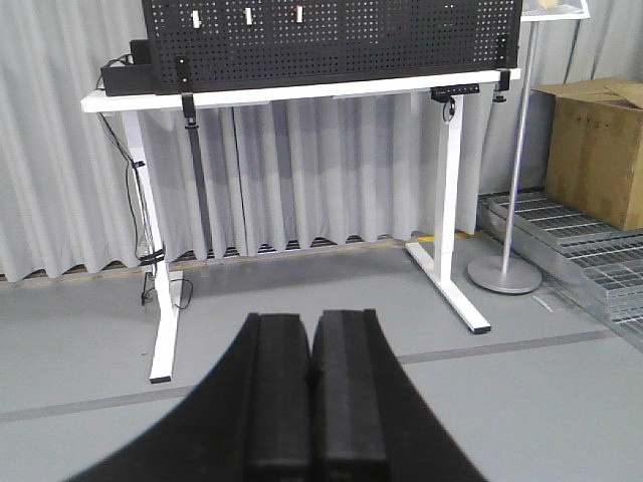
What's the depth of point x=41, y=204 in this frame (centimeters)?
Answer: 197.6 cm
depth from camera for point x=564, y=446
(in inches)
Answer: 48.0 in
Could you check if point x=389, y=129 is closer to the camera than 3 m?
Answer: Yes
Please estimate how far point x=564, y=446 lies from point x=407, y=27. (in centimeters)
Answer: 111.9 cm
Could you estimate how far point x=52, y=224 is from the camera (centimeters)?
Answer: 202.5 cm
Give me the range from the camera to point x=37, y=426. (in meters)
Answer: 1.349 m
